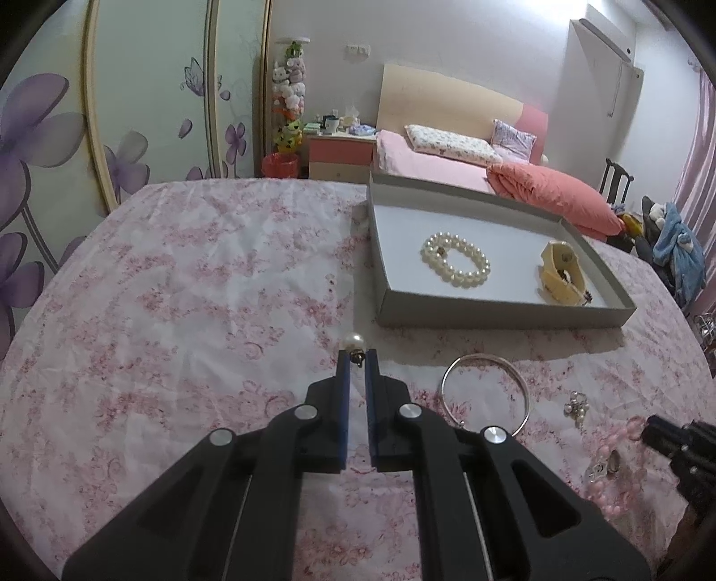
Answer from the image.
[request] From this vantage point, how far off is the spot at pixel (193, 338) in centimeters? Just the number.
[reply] 16.4
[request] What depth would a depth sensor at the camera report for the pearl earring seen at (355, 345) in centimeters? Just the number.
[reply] 13.5
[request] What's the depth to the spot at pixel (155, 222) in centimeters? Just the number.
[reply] 26.2
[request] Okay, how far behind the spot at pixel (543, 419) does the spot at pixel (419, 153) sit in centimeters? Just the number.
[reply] 137.2
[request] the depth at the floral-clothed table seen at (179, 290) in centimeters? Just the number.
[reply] 19.3
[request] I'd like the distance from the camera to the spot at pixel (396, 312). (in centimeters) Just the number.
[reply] 18.4
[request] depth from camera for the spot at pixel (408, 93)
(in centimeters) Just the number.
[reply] 161.1
